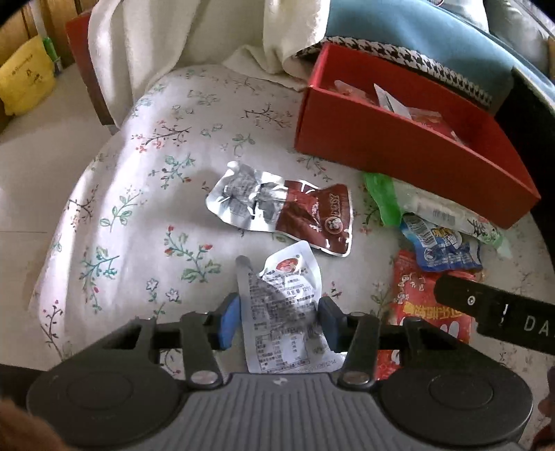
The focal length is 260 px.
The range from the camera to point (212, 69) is 12.1 inches.
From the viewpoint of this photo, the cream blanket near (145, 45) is 10.2 inches away.
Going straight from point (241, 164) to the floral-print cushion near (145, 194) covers 3.4 inches.
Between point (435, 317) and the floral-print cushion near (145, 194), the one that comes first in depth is point (435, 317).
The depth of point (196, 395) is 2.1 inches.
